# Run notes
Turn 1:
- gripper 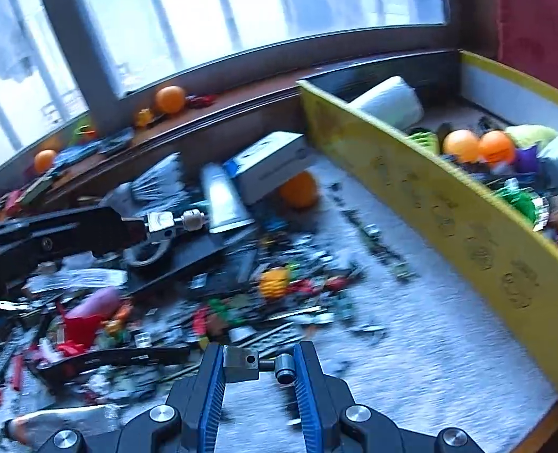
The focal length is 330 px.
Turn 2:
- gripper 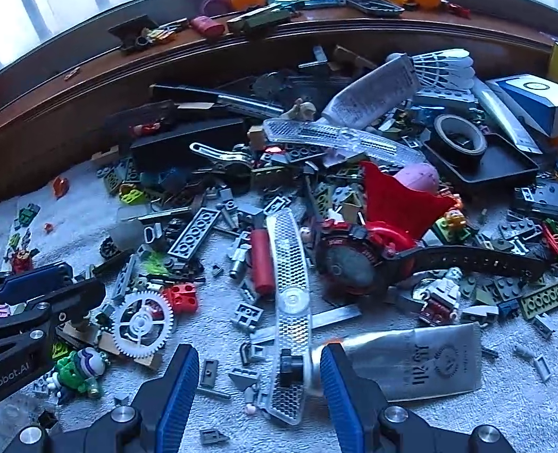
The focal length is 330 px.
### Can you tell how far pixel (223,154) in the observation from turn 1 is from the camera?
40.0 centimeters

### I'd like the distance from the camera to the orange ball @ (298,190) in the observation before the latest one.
31.8 centimeters

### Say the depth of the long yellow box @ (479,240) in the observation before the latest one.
19.6 centimeters

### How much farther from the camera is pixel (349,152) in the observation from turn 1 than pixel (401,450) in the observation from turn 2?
27.5 centimeters

